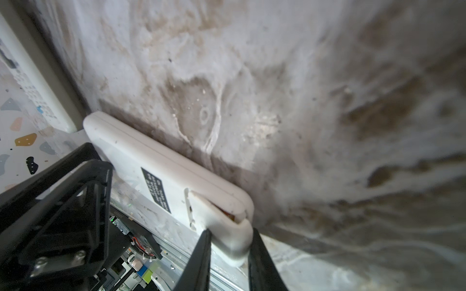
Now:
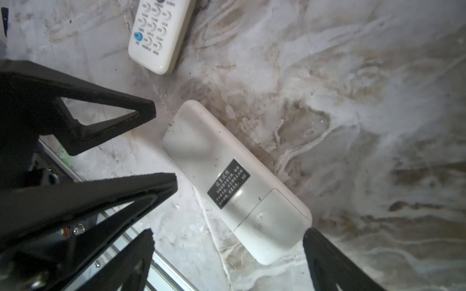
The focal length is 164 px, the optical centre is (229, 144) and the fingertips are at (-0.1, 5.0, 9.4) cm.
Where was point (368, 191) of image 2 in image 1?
[318, 166]
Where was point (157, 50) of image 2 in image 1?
[52, 113]
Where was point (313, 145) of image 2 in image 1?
[217, 129]
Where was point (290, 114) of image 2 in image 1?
[174, 102]
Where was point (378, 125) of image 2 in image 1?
[271, 49]
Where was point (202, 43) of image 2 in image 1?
[78, 73]
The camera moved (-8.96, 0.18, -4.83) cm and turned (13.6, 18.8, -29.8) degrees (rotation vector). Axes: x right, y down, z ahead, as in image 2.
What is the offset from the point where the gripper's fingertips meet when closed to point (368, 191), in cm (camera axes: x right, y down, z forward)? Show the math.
Match in image 1: (318, 166)
Lens distortion: small
With the camera's turn undone = (318, 166) rotated by (-13.6, -18.8, 29.8) degrees = (232, 230)
Shift in x = 232 - 368 = -136 px
Pixels from centre = 232 - 229 = 3 px
Depth = (focal length * move right - pixels from centre * move ahead) / shift = (164 * (-8.96) - 3 * (-4.83)) / (-136) = (-1469.44 - (-14.49)) / (-136) = -1454.95 / (-136) = 10.7 cm
Right of the camera: about 9.1 cm
Down from the camera: about 2.9 cm
Offset = (right, down, depth) - fingertips = (9.1, 2.9, 10.7) - (-0.1, 5.0, 9.4) = (9.2, -2.1, 1.3) cm
Between the fingers? no
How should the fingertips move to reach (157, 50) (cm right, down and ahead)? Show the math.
Match in image 1: (52, 113)
Lens distortion: small
With the camera's turn undone = (52, 113) rotated by (-13.6, -18.8, 29.8) degrees = (-38, 10)
Shift in x = -38 - 157 = -195 px
Pixels from centre = -38 - 229 = -267 px
Depth = (focal length * move right - pixels from centre * move ahead) / shift = (164 * (-8.96) - (-267) * (-4.83)) / (-195) = (-1469.44 - 1289.61) / (-195) = -2759.05 / (-195) = 14.1 cm
Right of the camera: about -6.2 cm
Down from the camera: about -7.6 cm
Offset = (right, down, depth) - fingertips = (-6.2, -7.6, 14.1) - (-0.1, 5.0, 9.4) = (-6.1, -12.6, 4.7) cm
Between the fingers? no
